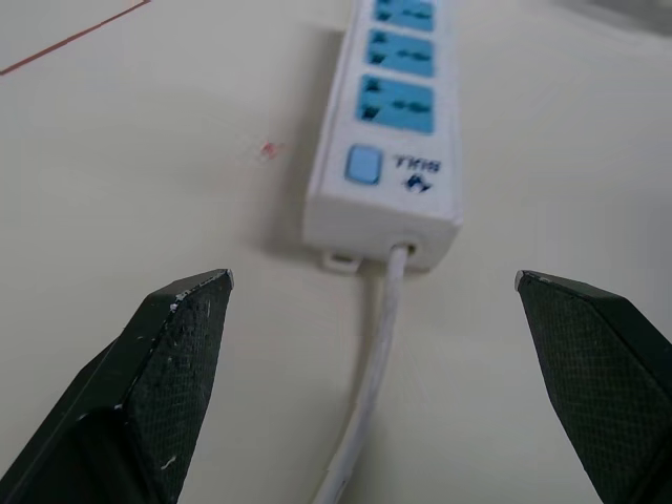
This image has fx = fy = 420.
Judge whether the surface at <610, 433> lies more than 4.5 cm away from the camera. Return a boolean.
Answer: True
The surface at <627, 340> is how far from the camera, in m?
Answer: 0.065 m
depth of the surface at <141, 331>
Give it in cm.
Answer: 6.6 cm
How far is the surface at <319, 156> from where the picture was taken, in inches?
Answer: 5.7 in
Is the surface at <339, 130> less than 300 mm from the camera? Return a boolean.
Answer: True
